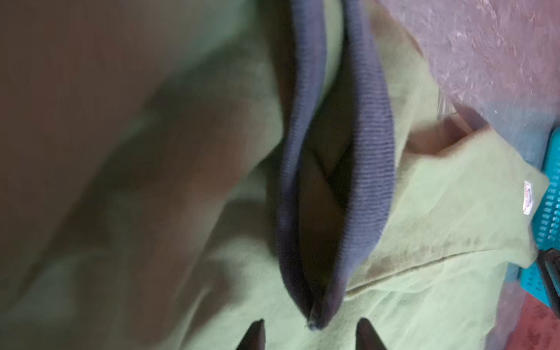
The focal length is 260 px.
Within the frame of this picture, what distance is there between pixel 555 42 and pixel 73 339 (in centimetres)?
51.6

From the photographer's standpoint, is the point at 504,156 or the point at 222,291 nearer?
the point at 222,291

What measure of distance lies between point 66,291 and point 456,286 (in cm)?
28.1

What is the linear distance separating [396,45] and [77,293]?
0.445ft

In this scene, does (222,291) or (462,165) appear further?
(462,165)

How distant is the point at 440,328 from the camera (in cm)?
22.0

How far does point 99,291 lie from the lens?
81mm

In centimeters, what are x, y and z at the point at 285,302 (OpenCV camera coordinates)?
(0.3, 5.9, 12.4)

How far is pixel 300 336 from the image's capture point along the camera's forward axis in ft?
0.436

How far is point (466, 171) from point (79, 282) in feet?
0.712

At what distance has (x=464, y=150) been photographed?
16.1 centimetres

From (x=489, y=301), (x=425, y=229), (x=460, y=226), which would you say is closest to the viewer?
(x=425, y=229)

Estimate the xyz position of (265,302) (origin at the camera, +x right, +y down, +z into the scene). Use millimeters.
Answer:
(-6, 55, 118)

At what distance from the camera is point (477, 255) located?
0.200 metres

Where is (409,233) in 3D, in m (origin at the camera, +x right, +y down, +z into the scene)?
(0.079, 0.033, 0.145)

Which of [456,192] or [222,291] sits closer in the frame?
[222,291]

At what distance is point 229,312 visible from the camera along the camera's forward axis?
0.356 feet

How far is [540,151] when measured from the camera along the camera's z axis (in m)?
0.357

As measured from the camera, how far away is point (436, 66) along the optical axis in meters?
0.160

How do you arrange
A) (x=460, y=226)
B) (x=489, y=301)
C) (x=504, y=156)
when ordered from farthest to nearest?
(x=489, y=301)
(x=504, y=156)
(x=460, y=226)

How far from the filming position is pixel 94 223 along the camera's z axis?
0.078 m

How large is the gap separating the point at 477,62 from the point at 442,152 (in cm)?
10.3

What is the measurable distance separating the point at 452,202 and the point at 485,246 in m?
0.088
